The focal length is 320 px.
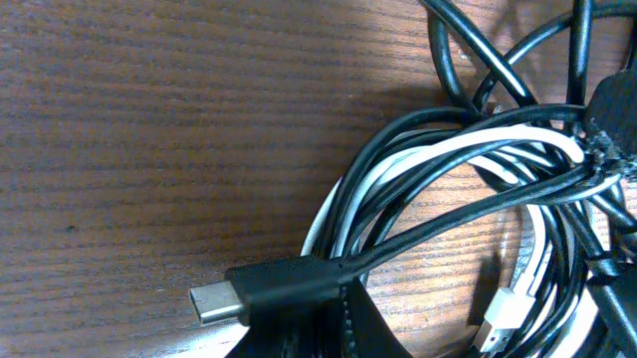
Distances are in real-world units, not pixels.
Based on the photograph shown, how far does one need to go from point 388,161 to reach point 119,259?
2.87 inches

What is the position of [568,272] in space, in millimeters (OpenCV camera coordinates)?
(84, 32, 108)

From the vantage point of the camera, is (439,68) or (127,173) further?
(439,68)

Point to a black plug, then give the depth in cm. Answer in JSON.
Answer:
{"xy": [253, 288], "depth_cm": 6.6}

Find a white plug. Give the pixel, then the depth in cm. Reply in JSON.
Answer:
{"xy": [503, 317], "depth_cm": 11.7}

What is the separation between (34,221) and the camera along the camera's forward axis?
73mm

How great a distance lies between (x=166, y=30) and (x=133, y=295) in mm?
67

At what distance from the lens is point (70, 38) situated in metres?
0.070

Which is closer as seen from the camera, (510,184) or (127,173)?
(127,173)

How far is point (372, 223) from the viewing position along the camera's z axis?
0.313ft

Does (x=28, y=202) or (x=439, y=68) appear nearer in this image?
(x=28, y=202)

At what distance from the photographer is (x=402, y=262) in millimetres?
111

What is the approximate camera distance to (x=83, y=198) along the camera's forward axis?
7.5 centimetres

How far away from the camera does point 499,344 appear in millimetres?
120

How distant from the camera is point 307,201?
96mm

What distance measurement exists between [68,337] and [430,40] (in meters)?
0.129

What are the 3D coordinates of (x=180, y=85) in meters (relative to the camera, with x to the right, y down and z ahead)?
(-0.034, -0.023, 0.079)

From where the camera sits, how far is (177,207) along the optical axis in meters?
0.083
